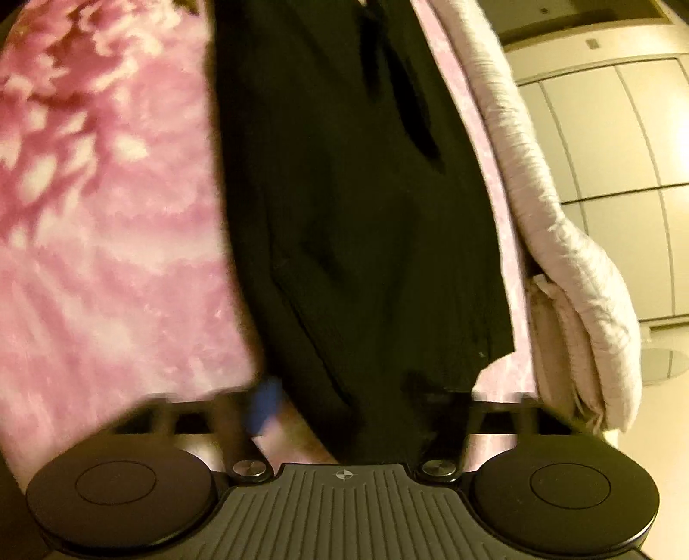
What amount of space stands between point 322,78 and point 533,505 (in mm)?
236

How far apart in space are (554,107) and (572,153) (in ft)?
1.027

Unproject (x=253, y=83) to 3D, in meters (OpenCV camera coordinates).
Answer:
(-0.042, -0.111, 0.136)

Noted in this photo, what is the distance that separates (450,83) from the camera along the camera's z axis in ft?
1.610

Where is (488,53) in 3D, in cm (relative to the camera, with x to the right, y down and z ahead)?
(41.6, -66.0, 60.6)

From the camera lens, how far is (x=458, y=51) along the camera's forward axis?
24.35 inches

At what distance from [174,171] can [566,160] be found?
209.2 centimetres

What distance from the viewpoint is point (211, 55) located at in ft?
0.396

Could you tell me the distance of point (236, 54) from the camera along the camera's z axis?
0.129 metres

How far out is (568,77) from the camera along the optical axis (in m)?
1.205

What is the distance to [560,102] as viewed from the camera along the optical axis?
131.1cm

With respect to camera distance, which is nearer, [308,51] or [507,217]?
[308,51]

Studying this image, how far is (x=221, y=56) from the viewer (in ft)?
0.409

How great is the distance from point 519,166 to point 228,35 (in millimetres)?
736

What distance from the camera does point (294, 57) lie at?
0.524 ft

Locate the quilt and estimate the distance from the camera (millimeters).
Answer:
(572,258), 596 millimeters

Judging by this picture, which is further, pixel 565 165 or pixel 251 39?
pixel 565 165

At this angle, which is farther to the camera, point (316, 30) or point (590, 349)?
point (590, 349)
